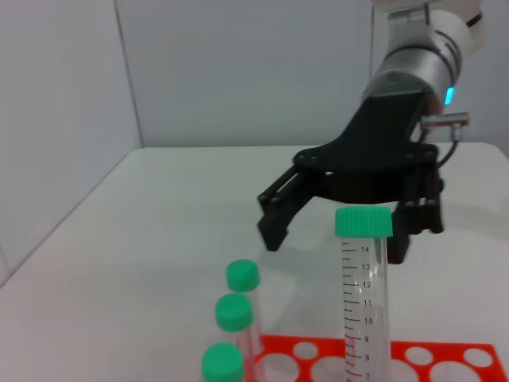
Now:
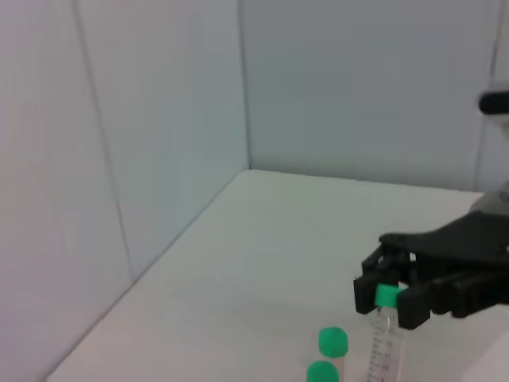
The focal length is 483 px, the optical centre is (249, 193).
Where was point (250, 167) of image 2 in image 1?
[142, 146]
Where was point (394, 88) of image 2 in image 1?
[281, 46]
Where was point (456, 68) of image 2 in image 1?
[337, 19]
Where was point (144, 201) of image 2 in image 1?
[13, 178]
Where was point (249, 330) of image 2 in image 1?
[153, 301]
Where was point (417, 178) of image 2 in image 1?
[314, 138]
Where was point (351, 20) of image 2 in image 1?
out of view
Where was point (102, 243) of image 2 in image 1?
out of view
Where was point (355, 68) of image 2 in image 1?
[239, 27]
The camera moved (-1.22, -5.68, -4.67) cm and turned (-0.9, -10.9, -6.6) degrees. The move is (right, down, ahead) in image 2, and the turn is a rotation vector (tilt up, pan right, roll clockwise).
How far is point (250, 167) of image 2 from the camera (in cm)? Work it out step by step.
In image 1: (142, 146)
Lens distortion: small
Without the rotation = (142, 146) rotated by (0.9, 10.9, 6.6) degrees = (242, 133)
Shift in y = 133 − 167 = -34 px
Pixels from centre = 133 − 193 = -60 px
Depth = (focal length × move down − pixels from centre × move ahead) ÷ shift = (483 × (-5.68) − (-60) × (-4.67)) ÷ (-34) = (-2743.44 − 280.2) ÷ (-34) = -3023.64 ÷ (-34) = 88.9 cm
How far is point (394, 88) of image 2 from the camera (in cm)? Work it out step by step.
In image 1: (281, 46)
Lens distortion: small
Without the rotation = (281, 46) rotated by (0.9, 10.9, 6.6) degrees = (394, 43)
Shift in y = 43 − 88 = -45 px
Pixels from centre = 43 − 193 = -150 px
Depth = (focal length × move down − pixels from centre × move ahead) ÷ shift = (483 × (-5.68) − (-150) × (-4.67)) ÷ (-45) = (-2743.44 − 700.5) ÷ (-45) = -3443.94 ÷ (-45) = 76.5 cm
